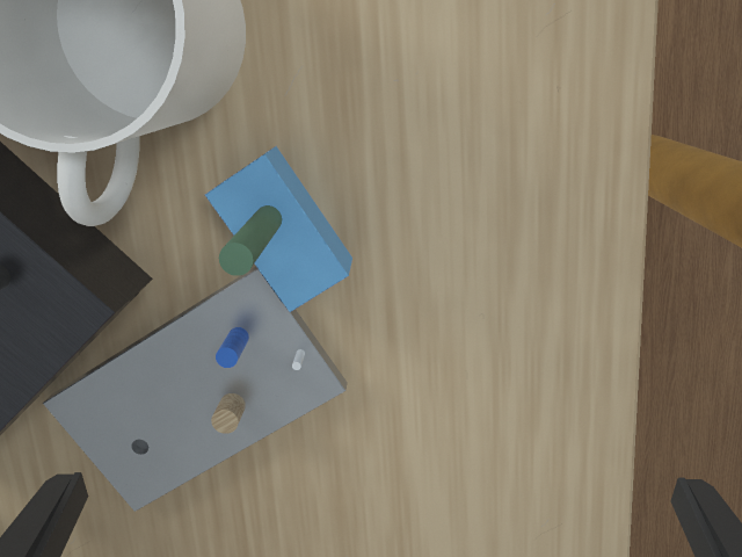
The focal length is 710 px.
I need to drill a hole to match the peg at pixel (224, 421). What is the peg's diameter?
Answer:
Around 0.5 inches
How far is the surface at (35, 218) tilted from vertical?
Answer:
Around 0°
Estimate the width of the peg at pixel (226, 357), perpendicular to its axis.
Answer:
Around 0.4 inches
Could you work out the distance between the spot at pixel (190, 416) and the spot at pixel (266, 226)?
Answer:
Around 5.5 inches
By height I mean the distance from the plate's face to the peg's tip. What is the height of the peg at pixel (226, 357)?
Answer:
Around 1.0 inches
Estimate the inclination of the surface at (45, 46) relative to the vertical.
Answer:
Around 0°
